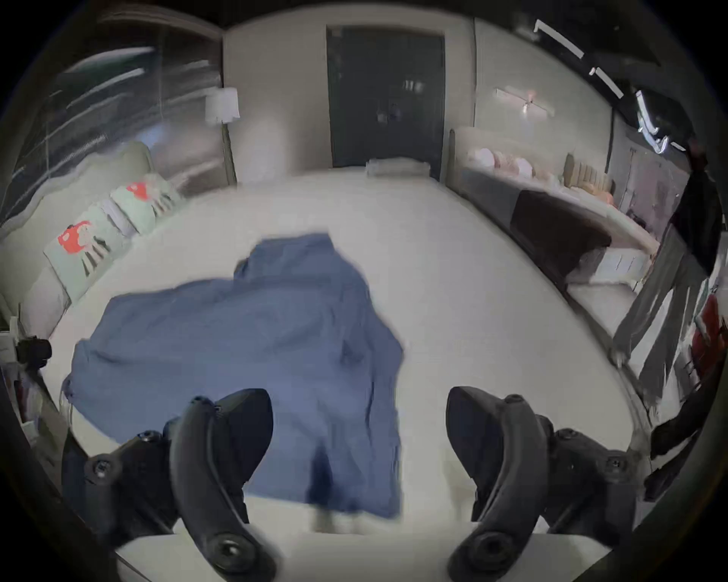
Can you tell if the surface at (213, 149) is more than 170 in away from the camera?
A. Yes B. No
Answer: B
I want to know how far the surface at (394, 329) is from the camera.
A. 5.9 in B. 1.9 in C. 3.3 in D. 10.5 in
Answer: D
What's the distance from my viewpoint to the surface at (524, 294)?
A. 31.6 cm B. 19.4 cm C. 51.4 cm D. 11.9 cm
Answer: A
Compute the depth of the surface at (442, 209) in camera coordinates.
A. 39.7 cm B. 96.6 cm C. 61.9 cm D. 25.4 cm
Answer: C
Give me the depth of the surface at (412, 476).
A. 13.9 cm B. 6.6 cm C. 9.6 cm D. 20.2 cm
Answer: A
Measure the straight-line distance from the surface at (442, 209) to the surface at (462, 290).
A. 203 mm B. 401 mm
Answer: B
